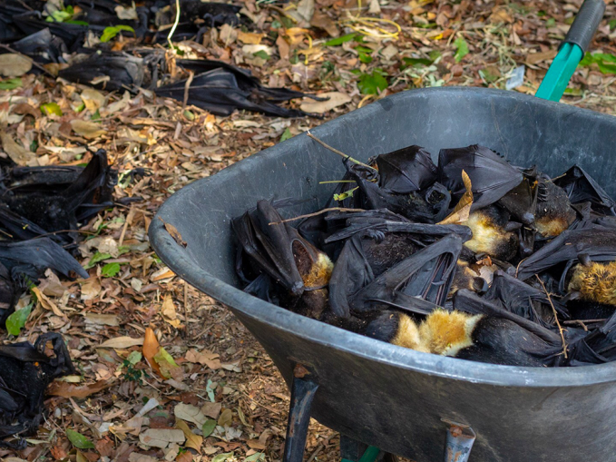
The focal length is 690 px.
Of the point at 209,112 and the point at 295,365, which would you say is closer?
the point at 295,365

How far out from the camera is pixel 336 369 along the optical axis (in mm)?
1335

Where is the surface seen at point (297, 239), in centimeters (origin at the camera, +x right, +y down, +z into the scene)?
(-3, 2, 166)

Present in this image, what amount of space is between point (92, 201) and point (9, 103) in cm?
109

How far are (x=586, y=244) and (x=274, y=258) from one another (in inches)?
30.7

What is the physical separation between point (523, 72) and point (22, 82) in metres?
2.98

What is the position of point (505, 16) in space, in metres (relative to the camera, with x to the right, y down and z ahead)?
(1.35, -1.46, 4.68)

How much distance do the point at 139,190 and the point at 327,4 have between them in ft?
7.36

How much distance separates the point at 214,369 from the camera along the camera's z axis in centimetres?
258

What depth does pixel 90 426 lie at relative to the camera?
92.6 inches

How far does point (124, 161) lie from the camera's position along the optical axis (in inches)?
137

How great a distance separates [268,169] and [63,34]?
299 centimetres

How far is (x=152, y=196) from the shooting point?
332 cm

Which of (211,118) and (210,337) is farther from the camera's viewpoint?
(211,118)

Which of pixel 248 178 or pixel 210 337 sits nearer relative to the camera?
pixel 248 178

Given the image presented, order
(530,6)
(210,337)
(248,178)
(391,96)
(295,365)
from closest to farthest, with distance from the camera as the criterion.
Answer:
(295,365) < (248,178) < (391,96) < (210,337) < (530,6)

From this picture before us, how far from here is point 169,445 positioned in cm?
230

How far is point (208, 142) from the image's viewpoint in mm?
3691

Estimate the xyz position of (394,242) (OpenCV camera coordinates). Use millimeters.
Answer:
(211, 29, 1681)

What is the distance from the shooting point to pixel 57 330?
2.71 metres

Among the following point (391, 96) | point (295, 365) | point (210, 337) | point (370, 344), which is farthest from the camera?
point (210, 337)

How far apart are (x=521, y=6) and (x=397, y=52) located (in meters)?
1.10

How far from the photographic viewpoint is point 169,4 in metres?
4.52
